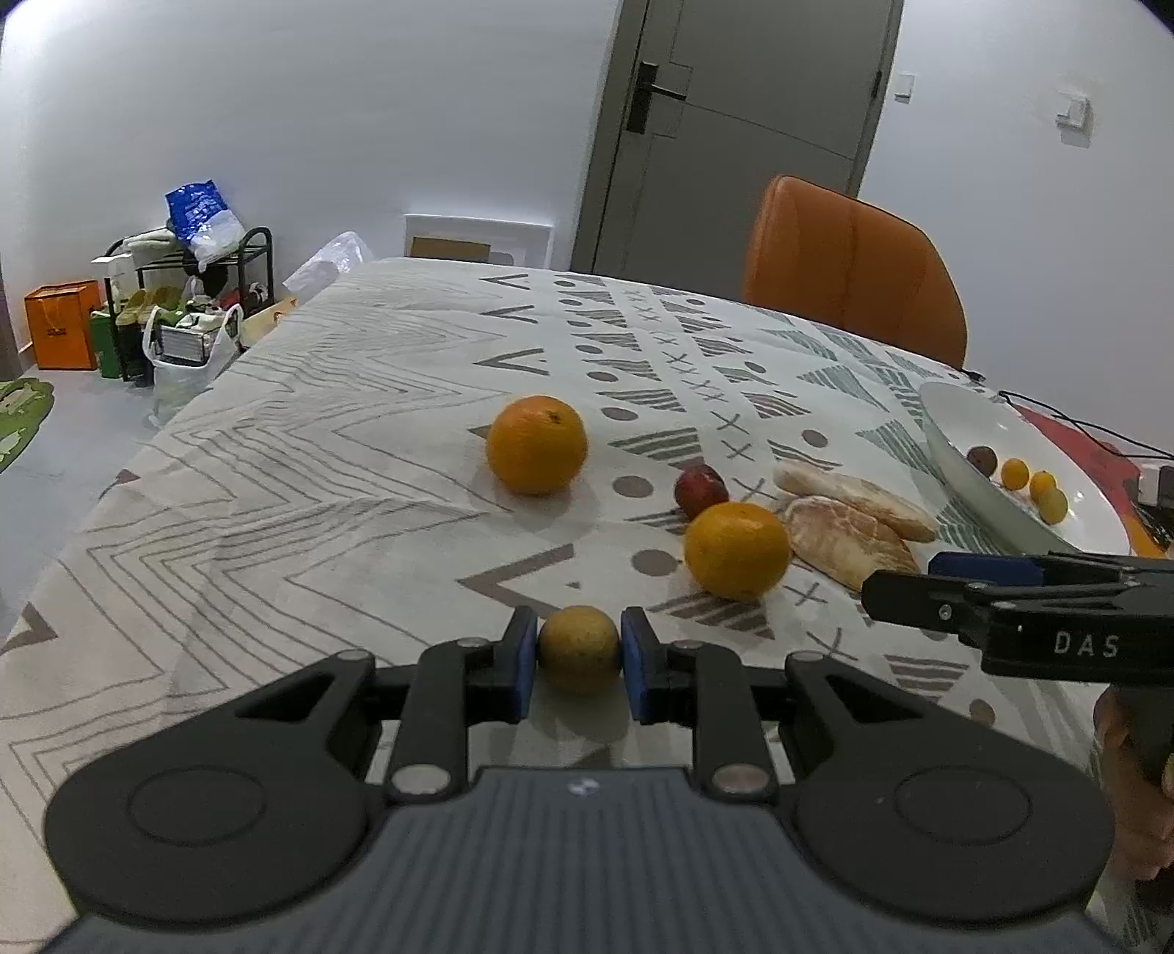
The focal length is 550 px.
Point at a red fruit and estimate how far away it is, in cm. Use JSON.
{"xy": [700, 489], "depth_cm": 22.3}
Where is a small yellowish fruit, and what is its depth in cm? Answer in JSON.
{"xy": [579, 646], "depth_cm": 13.2}
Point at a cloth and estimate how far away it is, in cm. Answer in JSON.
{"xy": [293, 456], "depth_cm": 21.5}
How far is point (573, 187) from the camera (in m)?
1.47
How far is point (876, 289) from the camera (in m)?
0.77
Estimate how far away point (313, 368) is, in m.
0.28
